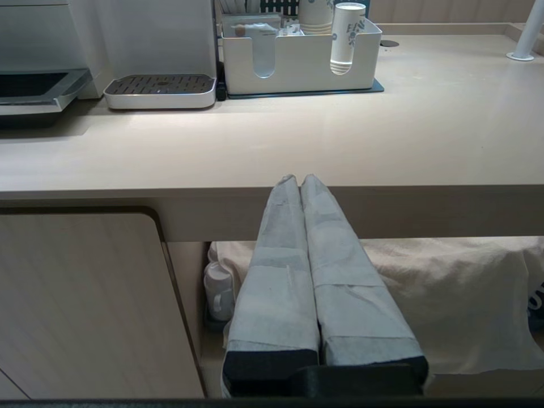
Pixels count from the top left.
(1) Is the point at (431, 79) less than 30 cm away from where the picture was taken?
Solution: Nope
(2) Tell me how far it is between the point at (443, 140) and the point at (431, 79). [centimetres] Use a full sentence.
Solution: A straight line from the point at (443, 140) to the point at (431, 79) would be 26.0 cm long.
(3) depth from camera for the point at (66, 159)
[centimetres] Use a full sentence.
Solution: Measured from the camera, the point at (66, 159) is 52.6 cm away.
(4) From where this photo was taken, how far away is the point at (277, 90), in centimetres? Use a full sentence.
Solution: The camera sees the point at (277, 90) at a depth of 69.3 cm.
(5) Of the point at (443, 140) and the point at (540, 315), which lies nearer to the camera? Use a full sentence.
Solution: The nearer to the camera, of the point at (443, 140) and the point at (540, 315), is the point at (443, 140).
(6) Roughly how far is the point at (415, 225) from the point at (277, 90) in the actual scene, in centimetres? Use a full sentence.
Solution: In the real scene, the point at (415, 225) and the point at (277, 90) are separated by 35.3 cm, point to point.
